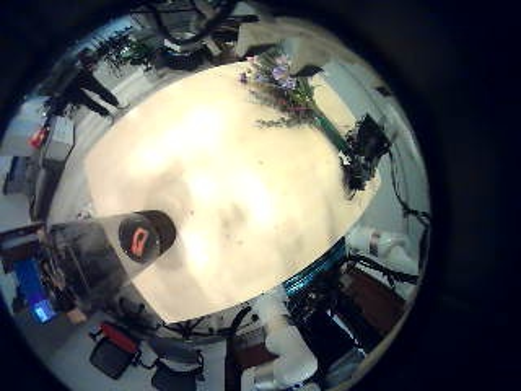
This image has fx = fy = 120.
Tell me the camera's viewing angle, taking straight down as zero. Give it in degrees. 19 deg
